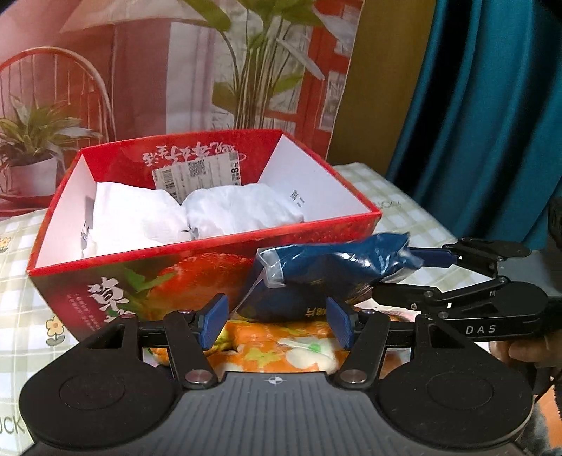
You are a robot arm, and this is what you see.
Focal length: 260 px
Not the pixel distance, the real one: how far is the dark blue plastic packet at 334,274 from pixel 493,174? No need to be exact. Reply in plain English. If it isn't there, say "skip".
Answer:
roughly 50 cm
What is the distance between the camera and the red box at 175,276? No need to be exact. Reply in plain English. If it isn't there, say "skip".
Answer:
17 cm from the camera.
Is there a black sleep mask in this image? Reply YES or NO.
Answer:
NO.
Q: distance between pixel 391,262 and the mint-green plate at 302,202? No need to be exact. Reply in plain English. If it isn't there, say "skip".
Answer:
skip
